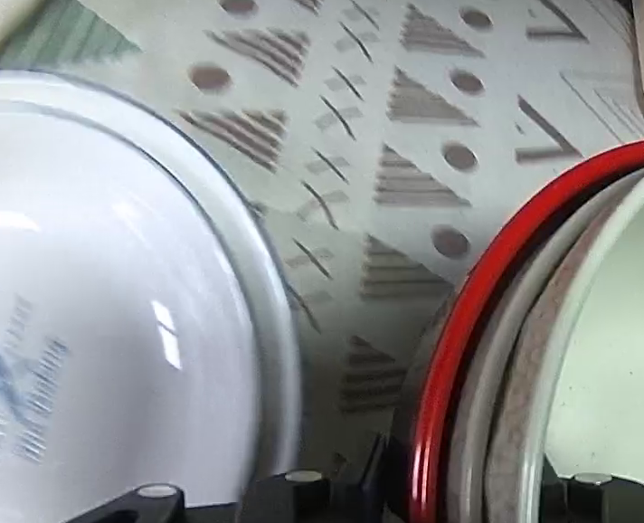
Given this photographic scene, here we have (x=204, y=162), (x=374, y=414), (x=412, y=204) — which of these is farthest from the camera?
(x=412, y=204)

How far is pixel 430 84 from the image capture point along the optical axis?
0.323m

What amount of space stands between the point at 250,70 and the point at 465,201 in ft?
0.379

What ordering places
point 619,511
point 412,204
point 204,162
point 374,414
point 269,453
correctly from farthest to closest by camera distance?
point 412,204 → point 374,414 → point 204,162 → point 269,453 → point 619,511

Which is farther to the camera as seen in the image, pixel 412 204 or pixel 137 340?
pixel 412 204

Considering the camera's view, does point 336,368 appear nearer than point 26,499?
No

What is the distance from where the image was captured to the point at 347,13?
1.059ft

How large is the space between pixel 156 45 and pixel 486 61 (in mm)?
169

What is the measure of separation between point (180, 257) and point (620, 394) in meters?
0.145

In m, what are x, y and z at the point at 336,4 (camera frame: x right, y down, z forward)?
(0.004, -0.129, 0.323)

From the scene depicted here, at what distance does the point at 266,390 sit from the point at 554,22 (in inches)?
11.12

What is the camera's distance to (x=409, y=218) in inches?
11.55

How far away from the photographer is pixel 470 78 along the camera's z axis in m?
0.332

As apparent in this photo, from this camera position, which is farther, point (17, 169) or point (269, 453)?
point (17, 169)

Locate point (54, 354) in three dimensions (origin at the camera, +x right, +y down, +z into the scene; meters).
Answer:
(-0.096, 0.031, 0.225)

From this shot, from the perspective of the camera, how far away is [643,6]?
14.86 inches

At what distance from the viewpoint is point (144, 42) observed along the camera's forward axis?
0.286 m

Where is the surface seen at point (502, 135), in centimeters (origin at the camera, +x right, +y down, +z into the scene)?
(8.9, -6.4, 32.5)

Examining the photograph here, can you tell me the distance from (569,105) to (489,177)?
0.078 meters

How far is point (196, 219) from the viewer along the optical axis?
0.712ft

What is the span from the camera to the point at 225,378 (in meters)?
0.209

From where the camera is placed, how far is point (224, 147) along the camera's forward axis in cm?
27.9

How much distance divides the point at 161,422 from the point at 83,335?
43mm
